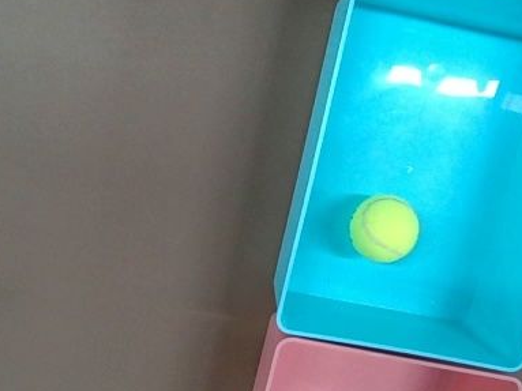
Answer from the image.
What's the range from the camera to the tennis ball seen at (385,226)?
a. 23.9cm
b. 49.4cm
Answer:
b
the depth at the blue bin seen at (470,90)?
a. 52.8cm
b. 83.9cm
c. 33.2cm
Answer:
a
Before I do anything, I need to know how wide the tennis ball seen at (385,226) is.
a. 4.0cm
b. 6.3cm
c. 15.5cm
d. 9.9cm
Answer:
b
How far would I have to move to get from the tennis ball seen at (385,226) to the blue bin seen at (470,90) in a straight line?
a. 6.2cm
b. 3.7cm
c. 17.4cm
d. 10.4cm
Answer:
c
